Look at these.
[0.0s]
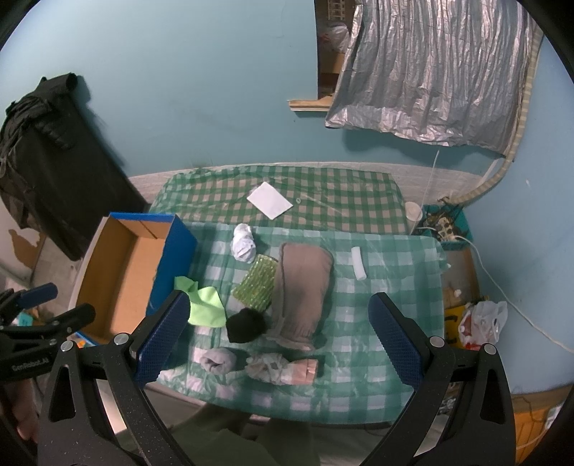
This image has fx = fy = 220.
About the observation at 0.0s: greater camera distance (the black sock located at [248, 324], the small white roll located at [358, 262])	the small white roll
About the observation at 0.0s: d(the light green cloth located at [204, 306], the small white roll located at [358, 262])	31.3 cm
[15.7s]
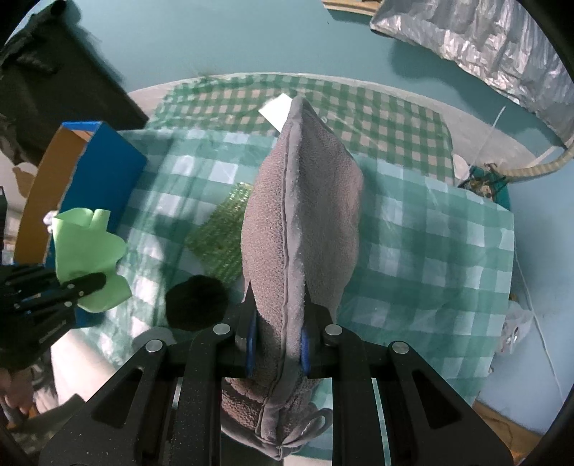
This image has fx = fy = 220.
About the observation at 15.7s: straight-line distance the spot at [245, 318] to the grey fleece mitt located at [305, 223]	5.4 cm
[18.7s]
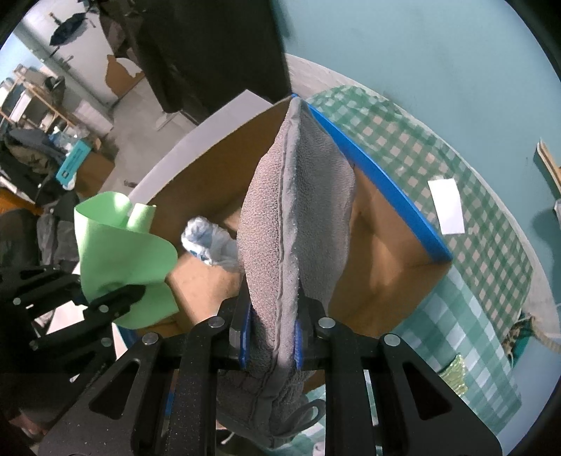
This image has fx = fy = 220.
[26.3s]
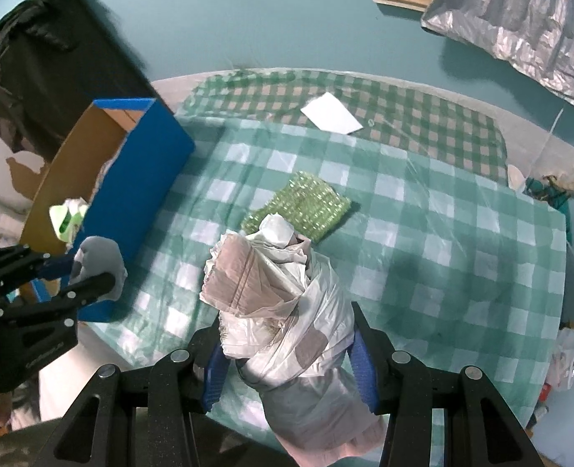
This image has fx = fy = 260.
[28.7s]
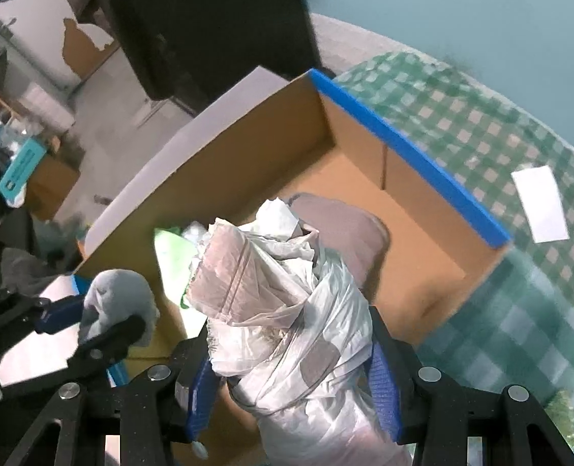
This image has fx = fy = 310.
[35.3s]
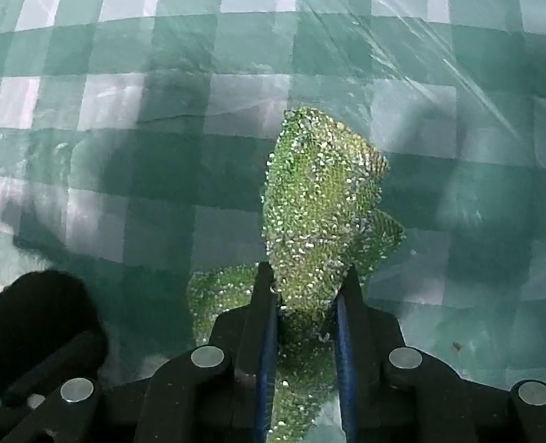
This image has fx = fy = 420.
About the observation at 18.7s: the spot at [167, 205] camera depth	22.1 cm
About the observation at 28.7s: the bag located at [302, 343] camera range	9.4 cm
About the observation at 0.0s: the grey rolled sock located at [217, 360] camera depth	32.7 cm
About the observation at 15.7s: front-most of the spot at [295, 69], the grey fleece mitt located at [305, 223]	the grey fleece mitt located at [305, 223]
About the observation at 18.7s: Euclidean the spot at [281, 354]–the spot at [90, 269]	13.4 cm
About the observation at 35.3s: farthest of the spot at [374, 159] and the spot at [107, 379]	the spot at [107, 379]
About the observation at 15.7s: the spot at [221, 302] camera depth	20.8 cm
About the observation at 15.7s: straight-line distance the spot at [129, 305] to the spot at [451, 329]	41.8 cm
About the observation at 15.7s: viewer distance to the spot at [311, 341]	7.4 cm
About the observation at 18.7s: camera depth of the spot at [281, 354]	8.1 cm
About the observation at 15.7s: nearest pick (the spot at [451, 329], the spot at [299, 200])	the spot at [299, 200]
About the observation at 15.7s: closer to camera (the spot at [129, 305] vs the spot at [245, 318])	the spot at [245, 318]
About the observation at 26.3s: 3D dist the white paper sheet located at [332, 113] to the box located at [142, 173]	61.9 cm
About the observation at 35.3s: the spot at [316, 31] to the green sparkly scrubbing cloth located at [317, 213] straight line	10.4 cm
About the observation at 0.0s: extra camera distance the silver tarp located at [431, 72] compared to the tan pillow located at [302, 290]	7.3 cm
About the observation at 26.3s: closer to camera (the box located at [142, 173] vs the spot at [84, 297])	the spot at [84, 297]
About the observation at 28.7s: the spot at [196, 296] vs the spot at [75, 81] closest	the spot at [196, 296]
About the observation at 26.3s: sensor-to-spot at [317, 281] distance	10.1 cm
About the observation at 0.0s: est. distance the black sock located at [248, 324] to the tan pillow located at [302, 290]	11.1 cm
